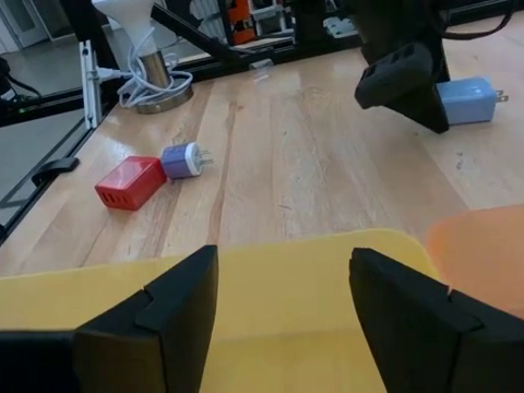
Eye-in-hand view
If you crop this photo from the bottom edge upward, is the red block at [133, 180] the last of the two to be cut away, compared with the light-blue plug block at [468, 94]?
Answer: no
If the robot grabbed the red block at [133, 180] when it meant to grab the light-blue plug block at [468, 94], did it err to the right or left?
Answer: left
Should a planner that only sees the right half of the picture be able to grasp the red block at [133, 180]?
Answer: no
To move the light-blue plug block at [468, 94] farther from the frame's centre, would a left or right pan of the camera help?
Answer: left
